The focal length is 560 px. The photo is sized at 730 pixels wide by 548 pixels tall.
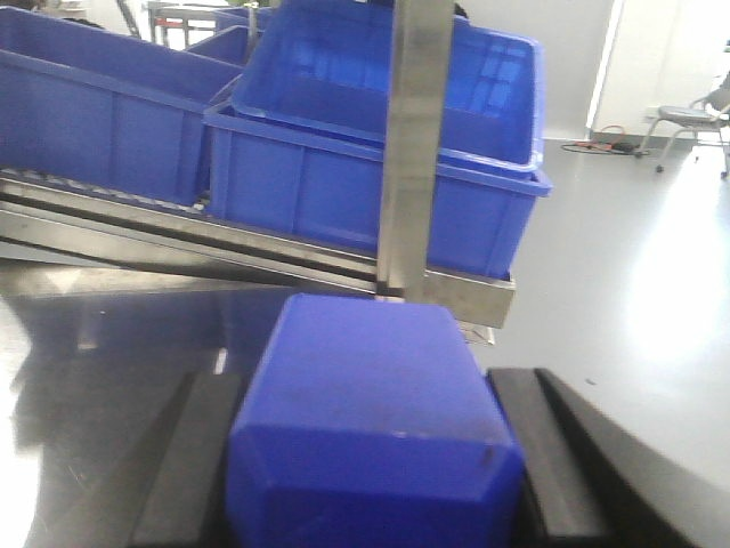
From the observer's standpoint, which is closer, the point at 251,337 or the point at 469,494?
the point at 469,494

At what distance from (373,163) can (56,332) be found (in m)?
0.425

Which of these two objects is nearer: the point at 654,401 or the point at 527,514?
the point at 527,514

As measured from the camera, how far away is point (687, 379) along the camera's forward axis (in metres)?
1.810

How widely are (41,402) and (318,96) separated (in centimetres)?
67.8

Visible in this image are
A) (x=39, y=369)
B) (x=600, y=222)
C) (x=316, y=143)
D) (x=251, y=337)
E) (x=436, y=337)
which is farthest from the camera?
(x=600, y=222)

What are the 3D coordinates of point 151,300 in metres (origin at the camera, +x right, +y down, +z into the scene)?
(-0.264, 0.055, 0.693)

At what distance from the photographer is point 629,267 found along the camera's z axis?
8.366 ft

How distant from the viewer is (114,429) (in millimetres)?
491

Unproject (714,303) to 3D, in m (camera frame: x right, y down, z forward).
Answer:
(1.402, 0.188, 2.268)

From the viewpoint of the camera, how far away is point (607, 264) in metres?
2.569

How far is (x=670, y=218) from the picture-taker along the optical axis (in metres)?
3.131

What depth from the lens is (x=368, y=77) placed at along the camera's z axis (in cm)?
101.1

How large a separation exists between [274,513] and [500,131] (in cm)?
99.7

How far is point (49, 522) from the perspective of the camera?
15.88 inches

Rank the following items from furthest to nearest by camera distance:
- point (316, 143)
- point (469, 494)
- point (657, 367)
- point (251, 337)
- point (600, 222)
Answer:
1. point (600, 222)
2. point (657, 367)
3. point (316, 143)
4. point (251, 337)
5. point (469, 494)

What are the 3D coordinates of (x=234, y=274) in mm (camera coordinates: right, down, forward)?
(-179, 25, 768)

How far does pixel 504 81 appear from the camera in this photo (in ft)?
3.193

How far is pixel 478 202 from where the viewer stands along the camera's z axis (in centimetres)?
75.5

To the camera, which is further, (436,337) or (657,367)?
(657,367)

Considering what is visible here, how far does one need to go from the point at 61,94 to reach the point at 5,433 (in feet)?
1.664

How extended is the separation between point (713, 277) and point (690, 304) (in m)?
0.334

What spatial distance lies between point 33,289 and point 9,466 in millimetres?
311
